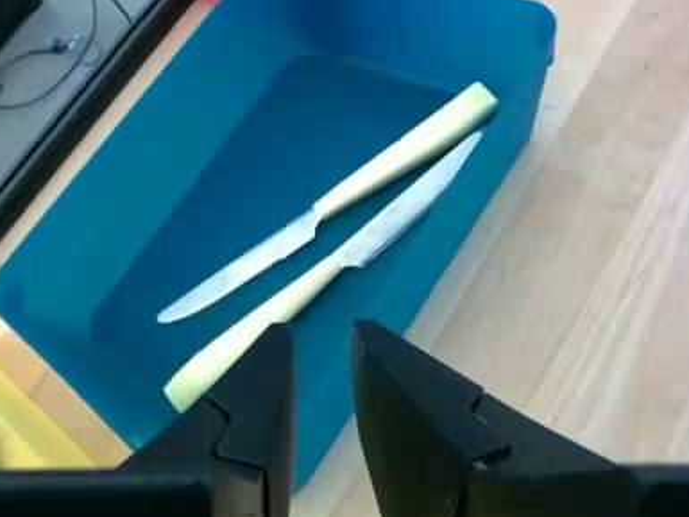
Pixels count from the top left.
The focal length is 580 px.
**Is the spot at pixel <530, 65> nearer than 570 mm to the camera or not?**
yes

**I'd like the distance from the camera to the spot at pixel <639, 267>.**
It's about 270 mm away.

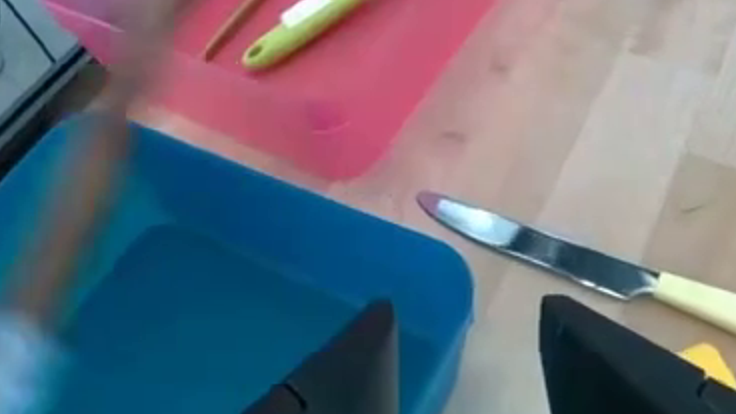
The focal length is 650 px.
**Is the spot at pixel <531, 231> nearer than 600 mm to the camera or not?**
yes

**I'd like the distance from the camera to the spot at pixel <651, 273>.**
It's about 251 mm away.

